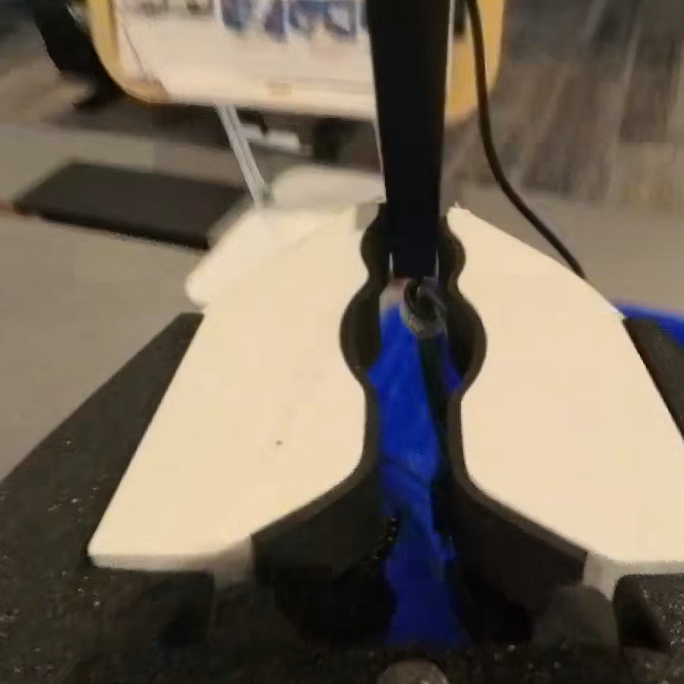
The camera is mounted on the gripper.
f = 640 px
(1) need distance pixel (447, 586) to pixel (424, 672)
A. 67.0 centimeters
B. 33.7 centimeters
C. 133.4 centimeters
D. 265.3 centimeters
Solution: B. 33.7 centimeters
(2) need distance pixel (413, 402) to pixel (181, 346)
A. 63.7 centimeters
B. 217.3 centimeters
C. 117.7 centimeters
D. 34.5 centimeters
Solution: D. 34.5 centimeters
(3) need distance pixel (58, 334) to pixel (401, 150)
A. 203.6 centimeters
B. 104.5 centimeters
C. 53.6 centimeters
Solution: C. 53.6 centimeters
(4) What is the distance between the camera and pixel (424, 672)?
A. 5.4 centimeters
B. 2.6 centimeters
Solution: A. 5.4 centimeters
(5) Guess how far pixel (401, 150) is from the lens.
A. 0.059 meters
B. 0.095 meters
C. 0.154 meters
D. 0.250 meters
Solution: B. 0.095 meters
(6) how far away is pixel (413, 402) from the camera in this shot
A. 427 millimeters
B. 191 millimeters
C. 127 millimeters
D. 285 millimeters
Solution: A. 427 millimeters
